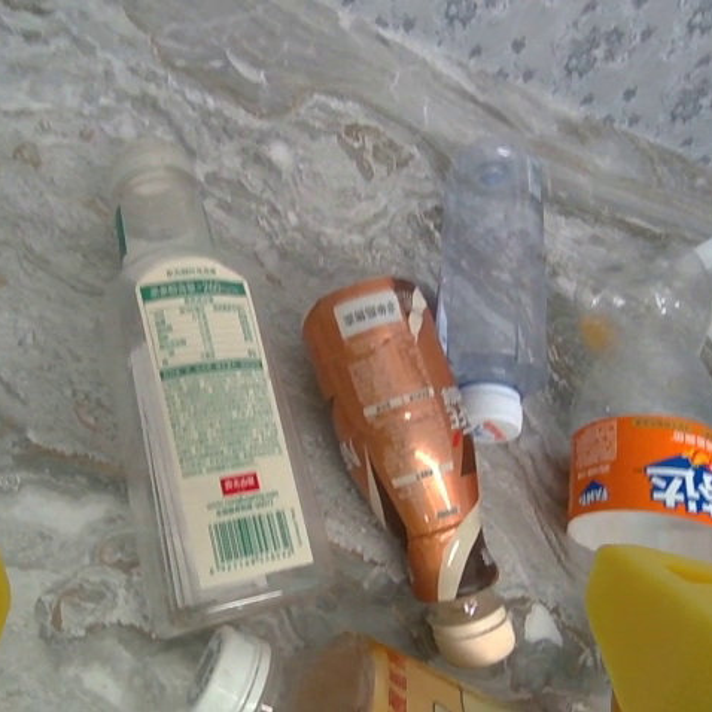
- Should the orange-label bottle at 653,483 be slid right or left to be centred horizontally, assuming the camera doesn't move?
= left
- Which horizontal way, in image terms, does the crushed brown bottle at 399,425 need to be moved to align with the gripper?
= left
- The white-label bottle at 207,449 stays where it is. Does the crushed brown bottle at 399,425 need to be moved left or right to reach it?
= left
